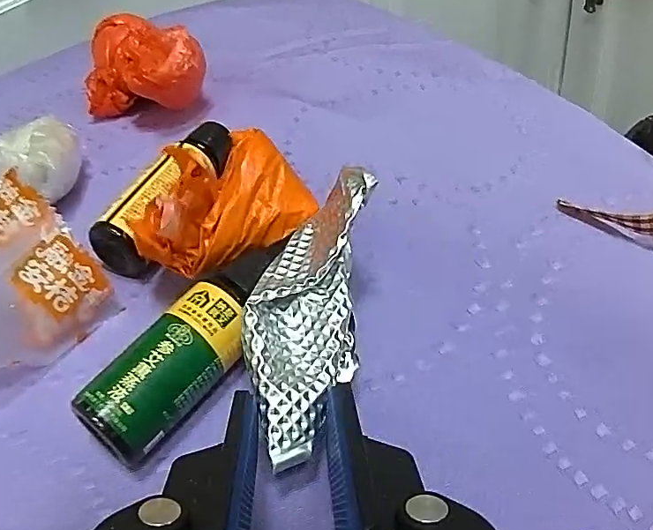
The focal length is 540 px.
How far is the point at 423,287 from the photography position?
16.7cm

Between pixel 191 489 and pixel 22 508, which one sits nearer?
pixel 191 489

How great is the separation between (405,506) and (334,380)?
49 millimetres

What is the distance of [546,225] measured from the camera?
0.183m

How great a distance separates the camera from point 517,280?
16.6 cm

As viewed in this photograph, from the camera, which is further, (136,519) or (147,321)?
(147,321)

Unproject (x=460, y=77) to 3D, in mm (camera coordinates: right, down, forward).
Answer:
(71, -98, 267)

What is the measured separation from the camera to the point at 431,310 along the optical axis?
16.1 cm

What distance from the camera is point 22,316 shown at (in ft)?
0.472

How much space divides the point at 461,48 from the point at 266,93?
12.5cm

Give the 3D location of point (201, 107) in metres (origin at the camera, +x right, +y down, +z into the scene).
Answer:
(-0.062, -0.080, 0.259)

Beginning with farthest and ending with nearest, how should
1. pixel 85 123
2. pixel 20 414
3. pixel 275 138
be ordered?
pixel 85 123
pixel 275 138
pixel 20 414

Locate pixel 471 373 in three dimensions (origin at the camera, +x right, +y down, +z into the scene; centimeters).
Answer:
(4.1, 3.0, 14.5)

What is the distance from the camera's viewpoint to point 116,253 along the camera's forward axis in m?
0.170

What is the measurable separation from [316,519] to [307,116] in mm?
178

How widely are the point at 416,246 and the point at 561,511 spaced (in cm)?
9.6

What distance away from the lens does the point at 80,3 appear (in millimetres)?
558

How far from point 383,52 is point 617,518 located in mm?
261

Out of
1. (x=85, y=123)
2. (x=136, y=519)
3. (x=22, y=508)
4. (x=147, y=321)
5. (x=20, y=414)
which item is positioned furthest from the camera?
(x=85, y=123)

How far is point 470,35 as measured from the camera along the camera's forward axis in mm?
670

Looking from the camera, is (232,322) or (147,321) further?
(147,321)

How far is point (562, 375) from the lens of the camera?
0.142m

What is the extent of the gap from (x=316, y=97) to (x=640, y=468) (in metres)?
0.211
